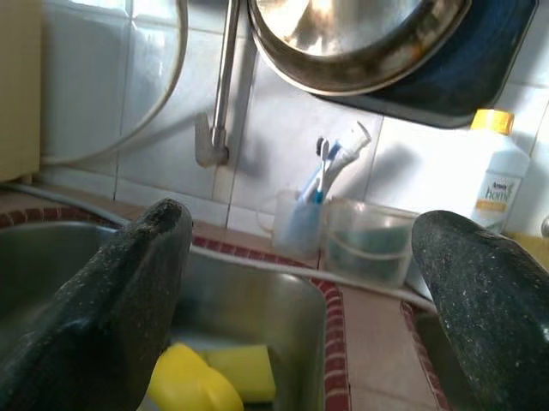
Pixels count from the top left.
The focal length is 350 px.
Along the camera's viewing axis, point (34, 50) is 18.9 in out.
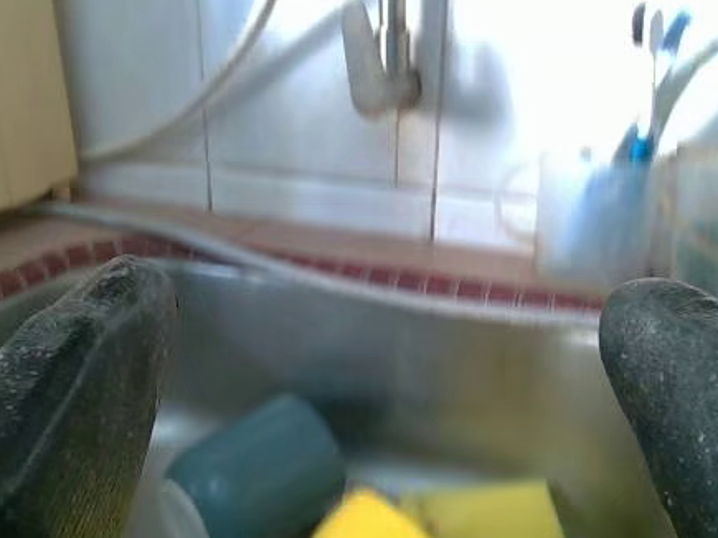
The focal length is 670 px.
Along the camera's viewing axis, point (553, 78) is 16.5 in out.
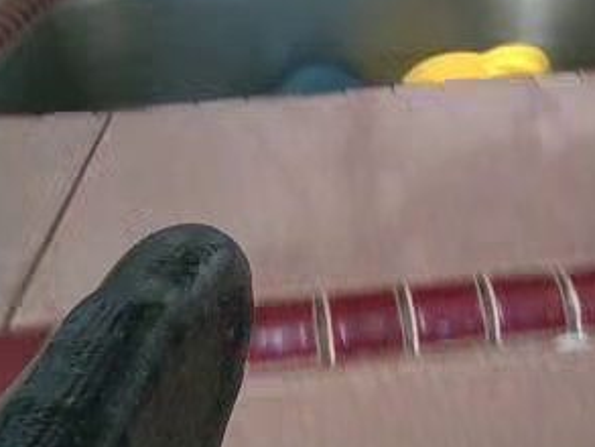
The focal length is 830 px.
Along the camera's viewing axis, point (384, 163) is 10.3 in out.
